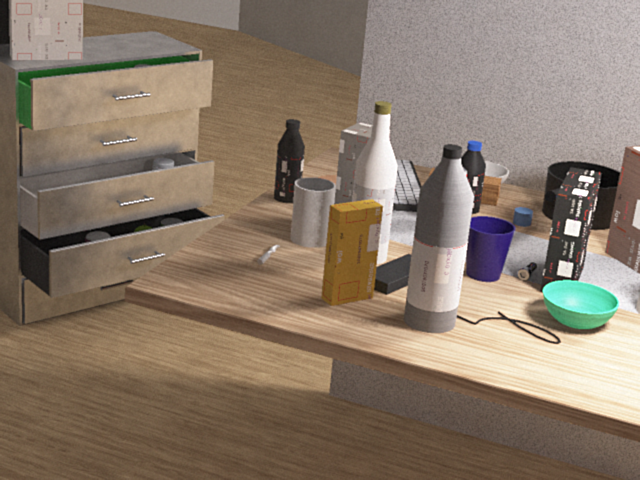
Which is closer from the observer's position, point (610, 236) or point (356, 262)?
point (356, 262)

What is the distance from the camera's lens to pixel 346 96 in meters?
6.231

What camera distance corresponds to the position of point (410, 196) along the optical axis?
2.482 m

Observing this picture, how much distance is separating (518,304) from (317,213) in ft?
1.364

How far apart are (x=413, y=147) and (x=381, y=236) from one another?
2.723ft

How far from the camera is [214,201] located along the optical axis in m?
4.621

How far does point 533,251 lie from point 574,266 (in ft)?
0.732

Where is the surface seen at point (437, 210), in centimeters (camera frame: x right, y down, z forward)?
(18.7, -4.7, 184.8)

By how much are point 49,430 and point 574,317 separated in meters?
1.585

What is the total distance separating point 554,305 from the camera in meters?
1.964

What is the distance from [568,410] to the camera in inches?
68.75

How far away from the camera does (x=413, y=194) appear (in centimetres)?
250.4

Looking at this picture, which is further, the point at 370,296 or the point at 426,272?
the point at 370,296

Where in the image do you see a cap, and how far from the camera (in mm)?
[522,216], 2412 mm

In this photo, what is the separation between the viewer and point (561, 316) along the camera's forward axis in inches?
77.32

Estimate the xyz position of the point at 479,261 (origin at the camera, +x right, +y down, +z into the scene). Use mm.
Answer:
(292, 39, 2122)

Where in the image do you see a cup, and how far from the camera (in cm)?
(487,247), 210.3 cm

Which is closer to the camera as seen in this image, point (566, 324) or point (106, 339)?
point (566, 324)

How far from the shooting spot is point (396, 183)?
2.552 metres
